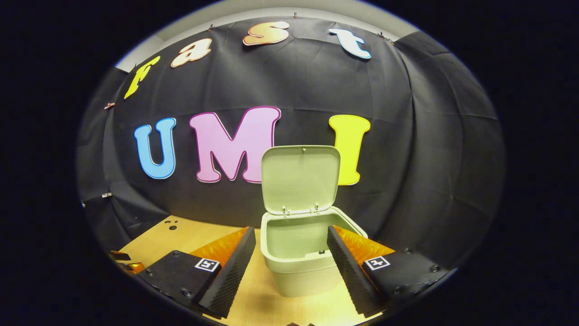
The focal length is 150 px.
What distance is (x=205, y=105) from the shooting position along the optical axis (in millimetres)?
420

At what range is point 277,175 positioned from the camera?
32.4 cm

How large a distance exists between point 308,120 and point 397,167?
0.468 metres

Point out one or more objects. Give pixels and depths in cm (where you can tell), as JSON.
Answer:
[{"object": "bin", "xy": [298, 258]}, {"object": "lid", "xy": [300, 179], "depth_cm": 33.5}]

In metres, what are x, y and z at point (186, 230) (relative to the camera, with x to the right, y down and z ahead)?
(-0.568, 0.389, 0.579)

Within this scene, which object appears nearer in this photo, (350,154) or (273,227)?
(273,227)

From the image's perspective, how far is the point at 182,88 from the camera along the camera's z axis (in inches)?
14.89

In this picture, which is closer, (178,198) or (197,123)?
(197,123)

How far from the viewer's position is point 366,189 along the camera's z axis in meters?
0.569

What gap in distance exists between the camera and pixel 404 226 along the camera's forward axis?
487mm

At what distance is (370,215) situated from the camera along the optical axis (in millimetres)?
625

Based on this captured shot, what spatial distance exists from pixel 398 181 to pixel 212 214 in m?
0.924

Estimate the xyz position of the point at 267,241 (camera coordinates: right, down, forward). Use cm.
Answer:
(-4.4, 16.1, 24.9)

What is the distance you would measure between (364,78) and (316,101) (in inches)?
9.89

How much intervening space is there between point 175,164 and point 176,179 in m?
0.086

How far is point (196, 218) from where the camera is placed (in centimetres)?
64.8

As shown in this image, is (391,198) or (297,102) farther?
(391,198)

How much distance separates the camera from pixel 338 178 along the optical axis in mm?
349
